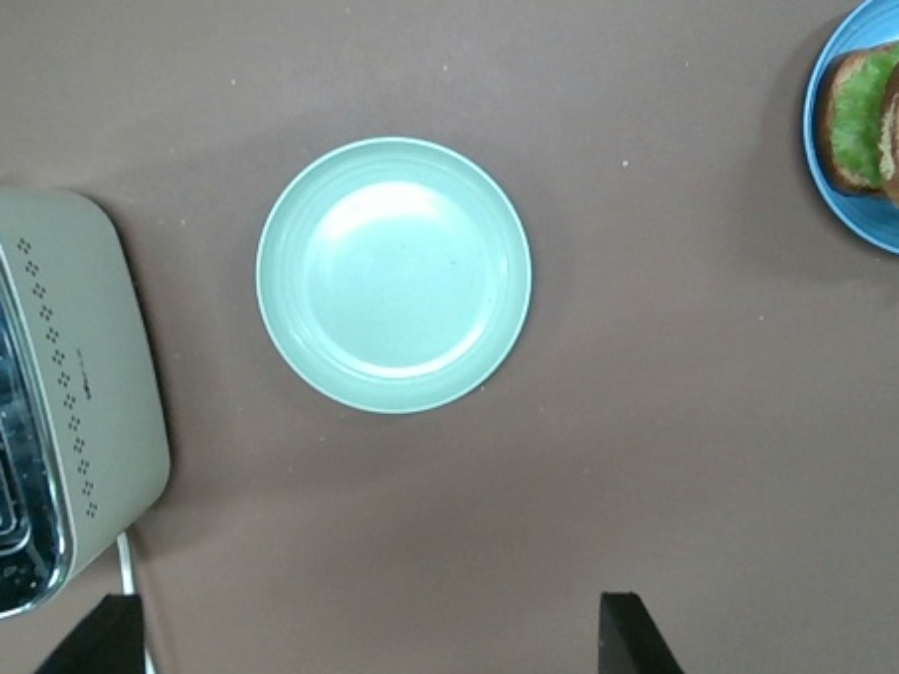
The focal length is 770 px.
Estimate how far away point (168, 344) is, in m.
0.59
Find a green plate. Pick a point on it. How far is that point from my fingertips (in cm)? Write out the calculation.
Where the fingertips would meet: at (375, 608), depth: about 16.4 cm
Green plate: at (392, 247), depth: about 57.1 cm
Ahead = object depth - fingertip depth = 57.1 - 16.4 = 40.7 cm
Right of the fingertips: about -1.3 cm
Down from the fingertips: about -11.3 cm
Distance = sqrt(ahead^2 + right^2 + down^2) = sqrt(40.7^2 + (-1.3)^2 + (-11.3)^2) = 42.3 cm
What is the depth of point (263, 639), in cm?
61.7
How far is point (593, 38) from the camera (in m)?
0.56
